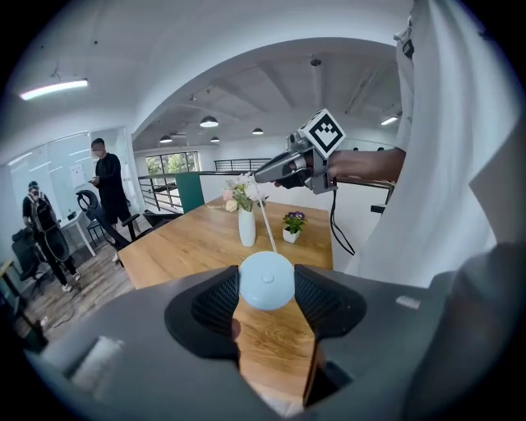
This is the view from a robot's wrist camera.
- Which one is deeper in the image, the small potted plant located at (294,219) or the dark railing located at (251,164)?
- The dark railing sits farther back.
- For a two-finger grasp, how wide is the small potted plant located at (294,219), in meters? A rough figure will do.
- My estimate is 0.09 m.
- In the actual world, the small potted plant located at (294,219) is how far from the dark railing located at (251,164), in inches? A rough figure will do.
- Close to 273 in.
